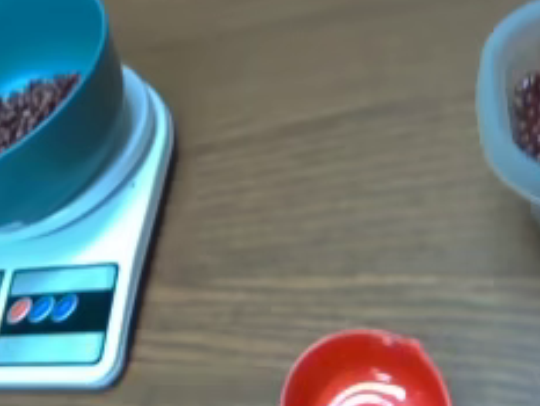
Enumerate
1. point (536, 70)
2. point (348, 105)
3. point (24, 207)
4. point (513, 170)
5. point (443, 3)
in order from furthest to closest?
point (443, 3)
point (348, 105)
point (24, 207)
point (536, 70)
point (513, 170)

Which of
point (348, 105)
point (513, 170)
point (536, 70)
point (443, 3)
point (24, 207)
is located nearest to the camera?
point (513, 170)

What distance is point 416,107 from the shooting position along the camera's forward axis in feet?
1.42

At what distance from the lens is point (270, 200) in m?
0.42

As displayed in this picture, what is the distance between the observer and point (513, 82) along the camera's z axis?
346mm

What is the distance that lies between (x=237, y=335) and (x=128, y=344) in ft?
0.19

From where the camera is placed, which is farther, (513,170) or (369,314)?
(369,314)

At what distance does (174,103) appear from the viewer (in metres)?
0.50

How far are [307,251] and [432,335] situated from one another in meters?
0.08

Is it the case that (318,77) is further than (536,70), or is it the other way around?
(318,77)

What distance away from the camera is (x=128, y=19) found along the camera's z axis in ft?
1.93

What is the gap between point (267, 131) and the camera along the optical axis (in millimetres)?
456

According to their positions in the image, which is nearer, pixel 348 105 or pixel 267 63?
pixel 348 105

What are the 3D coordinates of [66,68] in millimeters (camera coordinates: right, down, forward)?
(-132, -87, 472)

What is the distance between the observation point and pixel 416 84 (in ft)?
1.46

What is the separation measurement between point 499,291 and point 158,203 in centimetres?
19.7

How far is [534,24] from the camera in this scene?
1.121 feet

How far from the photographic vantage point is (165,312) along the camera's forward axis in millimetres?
392

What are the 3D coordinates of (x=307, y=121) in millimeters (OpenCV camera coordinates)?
(21, -49, 451)

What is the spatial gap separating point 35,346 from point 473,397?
21.0 centimetres

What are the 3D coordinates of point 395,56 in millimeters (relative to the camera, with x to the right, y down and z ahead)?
(75, -90, 465)

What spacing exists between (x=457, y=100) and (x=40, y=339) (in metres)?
0.26

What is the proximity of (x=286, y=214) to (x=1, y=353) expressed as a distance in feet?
0.55
